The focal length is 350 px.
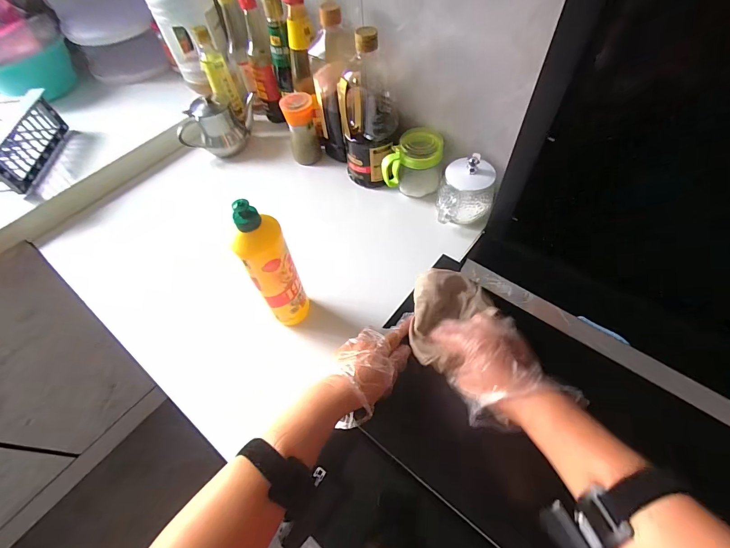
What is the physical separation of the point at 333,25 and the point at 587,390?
31.60 inches

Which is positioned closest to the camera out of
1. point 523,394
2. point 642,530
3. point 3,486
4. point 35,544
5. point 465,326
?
point 642,530

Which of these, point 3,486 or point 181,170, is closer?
point 181,170

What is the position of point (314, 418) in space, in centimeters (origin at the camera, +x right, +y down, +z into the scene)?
(-4.9, 14.0, 33.6)

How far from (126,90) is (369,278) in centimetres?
86.0

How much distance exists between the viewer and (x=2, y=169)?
630 mm

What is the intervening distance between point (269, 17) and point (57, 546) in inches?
71.01

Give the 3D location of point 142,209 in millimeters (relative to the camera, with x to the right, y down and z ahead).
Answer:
(-495, -144, 771)

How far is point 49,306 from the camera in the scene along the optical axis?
855 mm

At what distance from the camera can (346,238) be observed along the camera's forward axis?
67.6 cm

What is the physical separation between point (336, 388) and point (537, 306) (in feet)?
0.943

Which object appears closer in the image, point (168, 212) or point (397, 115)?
point (397, 115)

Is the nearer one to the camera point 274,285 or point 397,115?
point 274,285

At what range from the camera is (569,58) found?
0.372 meters

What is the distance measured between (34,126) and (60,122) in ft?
0.261

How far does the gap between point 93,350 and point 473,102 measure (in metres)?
1.210

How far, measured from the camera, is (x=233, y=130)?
2.476 ft

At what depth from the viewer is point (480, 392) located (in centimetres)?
35.0

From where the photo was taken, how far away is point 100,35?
34.42 inches

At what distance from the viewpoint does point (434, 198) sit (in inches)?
25.86

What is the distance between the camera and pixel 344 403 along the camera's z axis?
35.5 cm

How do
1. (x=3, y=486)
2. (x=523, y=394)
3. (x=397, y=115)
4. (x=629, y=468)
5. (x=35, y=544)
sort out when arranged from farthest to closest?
(x=35, y=544) → (x=3, y=486) → (x=397, y=115) → (x=523, y=394) → (x=629, y=468)

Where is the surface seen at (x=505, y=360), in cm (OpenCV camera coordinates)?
(14.2, 8.8, 35.1)
